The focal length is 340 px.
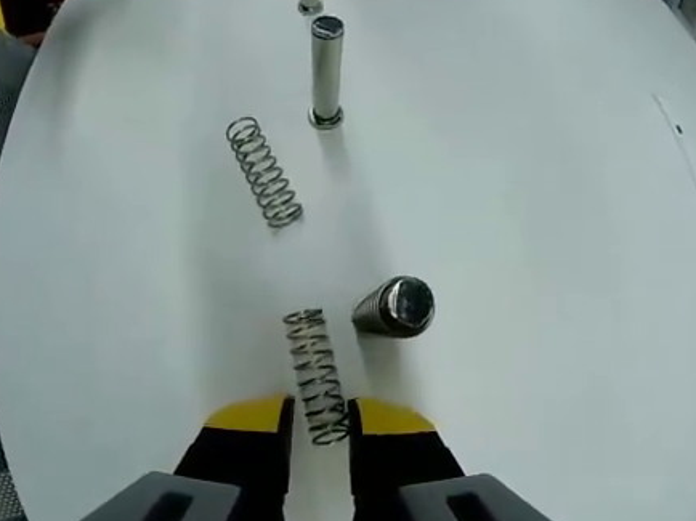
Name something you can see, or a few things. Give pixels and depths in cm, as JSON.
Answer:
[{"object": "pin", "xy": [324, 71], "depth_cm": 11.9}, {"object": "spring", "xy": [315, 371], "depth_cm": 12.8}]

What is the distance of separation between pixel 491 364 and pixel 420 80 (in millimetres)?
149

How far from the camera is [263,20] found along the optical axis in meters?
0.172

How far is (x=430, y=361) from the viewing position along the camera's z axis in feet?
0.436

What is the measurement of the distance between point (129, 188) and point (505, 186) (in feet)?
0.615

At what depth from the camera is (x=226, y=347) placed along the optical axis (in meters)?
0.127

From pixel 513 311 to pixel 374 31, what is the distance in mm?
176

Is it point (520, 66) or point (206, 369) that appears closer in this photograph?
point (206, 369)

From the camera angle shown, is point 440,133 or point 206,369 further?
point 440,133

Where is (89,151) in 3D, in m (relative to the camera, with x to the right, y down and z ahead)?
(-0.144, -0.061, 0.143)

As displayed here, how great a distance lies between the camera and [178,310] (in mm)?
129

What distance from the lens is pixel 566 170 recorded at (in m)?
0.162

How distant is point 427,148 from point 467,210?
1.41 inches

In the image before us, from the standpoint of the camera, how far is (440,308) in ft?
0.454

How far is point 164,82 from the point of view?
156mm

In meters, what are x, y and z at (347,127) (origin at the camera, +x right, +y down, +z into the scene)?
(0.001, -0.064, 0.155)

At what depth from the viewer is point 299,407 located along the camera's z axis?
0.124 m

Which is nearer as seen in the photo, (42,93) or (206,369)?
(206,369)
